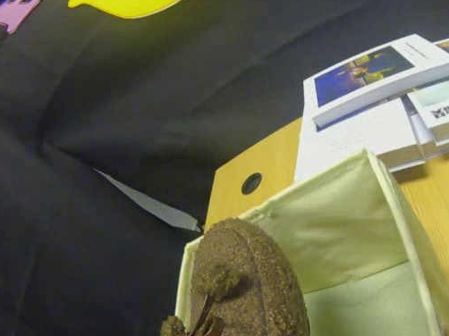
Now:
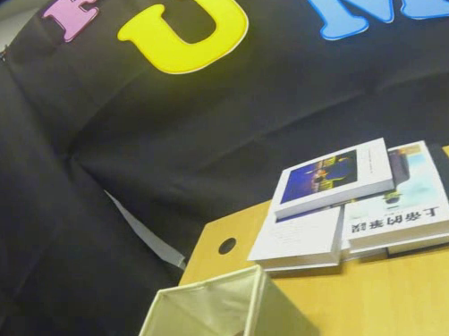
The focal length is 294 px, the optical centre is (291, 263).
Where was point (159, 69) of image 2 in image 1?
[123, 17]
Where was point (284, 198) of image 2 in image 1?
[322, 102]
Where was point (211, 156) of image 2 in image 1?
[205, 92]
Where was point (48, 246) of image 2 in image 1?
[39, 241]
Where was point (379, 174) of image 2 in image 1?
[438, 58]
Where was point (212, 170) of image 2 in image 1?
[209, 107]
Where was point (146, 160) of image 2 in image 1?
[128, 117]
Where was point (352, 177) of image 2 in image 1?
[404, 65]
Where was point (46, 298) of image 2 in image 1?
[52, 302]
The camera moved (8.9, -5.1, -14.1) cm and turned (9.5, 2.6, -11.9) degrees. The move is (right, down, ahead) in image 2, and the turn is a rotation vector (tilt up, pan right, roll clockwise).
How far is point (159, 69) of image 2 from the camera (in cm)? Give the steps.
Same point in image 1: (123, 17)
Lens distortion: too large to triangulate
Estimated depth ≈ 54.7 cm
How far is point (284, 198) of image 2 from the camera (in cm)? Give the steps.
Same point in image 1: (322, 102)
Lens distortion: too large to triangulate
Estimated depth ≈ 55.2 cm
